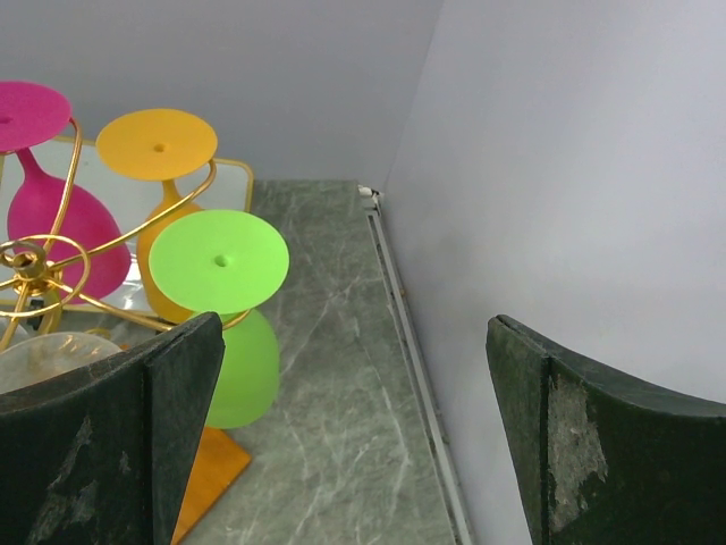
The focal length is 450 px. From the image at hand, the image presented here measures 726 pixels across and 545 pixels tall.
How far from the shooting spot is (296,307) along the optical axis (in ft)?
2.09

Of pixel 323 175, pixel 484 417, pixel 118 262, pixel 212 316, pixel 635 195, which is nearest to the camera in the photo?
pixel 212 316

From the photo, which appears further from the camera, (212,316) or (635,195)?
(635,195)

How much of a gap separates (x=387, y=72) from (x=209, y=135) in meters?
0.40

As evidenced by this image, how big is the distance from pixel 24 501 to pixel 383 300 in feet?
2.02

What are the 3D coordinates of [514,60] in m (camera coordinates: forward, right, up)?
(0.431, 0.139, 0.203)

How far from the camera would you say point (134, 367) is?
9.3cm

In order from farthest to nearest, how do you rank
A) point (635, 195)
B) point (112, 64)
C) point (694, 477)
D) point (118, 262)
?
point (112, 64) → point (118, 262) → point (635, 195) → point (694, 477)

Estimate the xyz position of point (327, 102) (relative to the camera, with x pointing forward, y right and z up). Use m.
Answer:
(0.664, -0.066, 0.248)

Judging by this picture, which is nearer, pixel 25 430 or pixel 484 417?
pixel 25 430

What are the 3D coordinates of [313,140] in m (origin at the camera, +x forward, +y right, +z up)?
(0.718, -0.093, 0.208)

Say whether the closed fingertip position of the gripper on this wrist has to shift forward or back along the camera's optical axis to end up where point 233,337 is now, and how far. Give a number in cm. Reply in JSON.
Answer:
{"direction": "forward", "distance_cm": 14.6}

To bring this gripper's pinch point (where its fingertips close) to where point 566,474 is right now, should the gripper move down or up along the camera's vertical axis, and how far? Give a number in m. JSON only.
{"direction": "down", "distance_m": 0.026}

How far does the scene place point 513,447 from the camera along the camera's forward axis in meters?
0.12

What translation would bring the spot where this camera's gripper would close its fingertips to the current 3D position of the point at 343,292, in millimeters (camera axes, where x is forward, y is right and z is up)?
(518, -39, -18)

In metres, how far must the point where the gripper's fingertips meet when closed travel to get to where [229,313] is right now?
0.11

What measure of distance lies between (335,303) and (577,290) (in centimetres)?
36.6

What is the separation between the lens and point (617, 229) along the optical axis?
32.5 centimetres

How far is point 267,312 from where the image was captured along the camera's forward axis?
62.3 centimetres

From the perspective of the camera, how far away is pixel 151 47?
555 mm

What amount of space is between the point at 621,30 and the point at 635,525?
0.34 meters

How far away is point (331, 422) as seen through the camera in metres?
0.55

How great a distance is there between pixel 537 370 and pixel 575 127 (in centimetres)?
31.3

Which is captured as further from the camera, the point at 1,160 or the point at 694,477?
the point at 1,160

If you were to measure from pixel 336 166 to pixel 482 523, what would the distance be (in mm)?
577

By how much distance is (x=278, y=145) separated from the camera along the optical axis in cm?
71.5

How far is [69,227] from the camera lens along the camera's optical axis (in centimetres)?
34.5
